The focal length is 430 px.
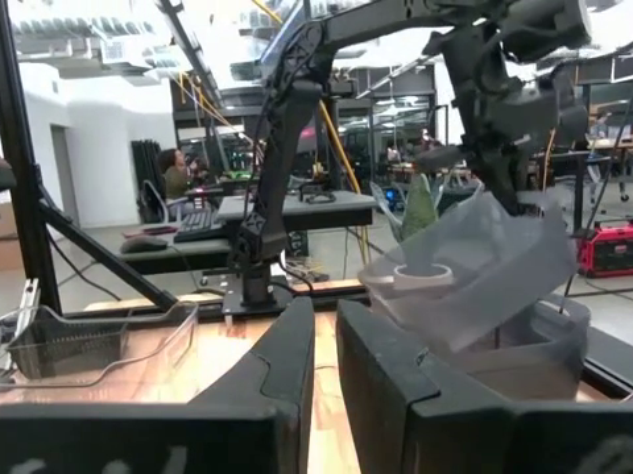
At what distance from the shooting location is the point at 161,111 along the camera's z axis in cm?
501.9

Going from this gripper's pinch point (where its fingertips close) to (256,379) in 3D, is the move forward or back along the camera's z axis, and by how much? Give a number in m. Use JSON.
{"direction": "back", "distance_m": 0.046}

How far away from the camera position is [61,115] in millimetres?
4941

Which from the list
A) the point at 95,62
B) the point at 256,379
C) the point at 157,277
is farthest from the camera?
the point at 95,62

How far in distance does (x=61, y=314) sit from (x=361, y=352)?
0.798m

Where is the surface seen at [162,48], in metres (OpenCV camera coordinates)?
(-1.813, -2.230, 4.914)

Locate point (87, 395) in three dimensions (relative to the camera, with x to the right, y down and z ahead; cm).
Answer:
(-29.5, 20.5, 52.9)

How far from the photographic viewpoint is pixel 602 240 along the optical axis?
3202 millimetres

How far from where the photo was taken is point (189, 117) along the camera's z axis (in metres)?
4.913

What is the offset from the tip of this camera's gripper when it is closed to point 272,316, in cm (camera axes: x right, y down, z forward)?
(-8.2, 12.1, 64.0)

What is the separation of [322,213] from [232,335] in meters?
0.516

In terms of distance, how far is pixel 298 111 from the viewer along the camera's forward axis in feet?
2.031

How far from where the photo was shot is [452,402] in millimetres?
60

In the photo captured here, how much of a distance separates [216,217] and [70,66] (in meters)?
4.911

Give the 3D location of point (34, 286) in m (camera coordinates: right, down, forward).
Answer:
(-0.474, 0.083, 0.685)

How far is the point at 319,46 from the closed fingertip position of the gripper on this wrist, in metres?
0.534

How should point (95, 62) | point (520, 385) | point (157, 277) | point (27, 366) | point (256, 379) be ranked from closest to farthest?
point (256, 379) → point (520, 385) → point (27, 366) → point (157, 277) → point (95, 62)

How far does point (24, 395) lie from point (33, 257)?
0.254 metres

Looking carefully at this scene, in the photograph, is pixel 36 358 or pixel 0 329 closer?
pixel 36 358

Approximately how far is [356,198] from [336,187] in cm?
22.9

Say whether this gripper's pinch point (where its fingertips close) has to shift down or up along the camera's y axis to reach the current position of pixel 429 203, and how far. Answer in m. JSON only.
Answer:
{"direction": "up", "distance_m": 0.071}

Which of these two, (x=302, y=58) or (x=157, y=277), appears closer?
(x=302, y=58)

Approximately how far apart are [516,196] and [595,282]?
128.44 inches

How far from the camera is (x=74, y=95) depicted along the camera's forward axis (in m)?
4.911

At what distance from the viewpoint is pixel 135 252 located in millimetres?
1058

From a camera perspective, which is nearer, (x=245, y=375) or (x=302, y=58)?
(x=245, y=375)

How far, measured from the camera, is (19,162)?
2.137 feet
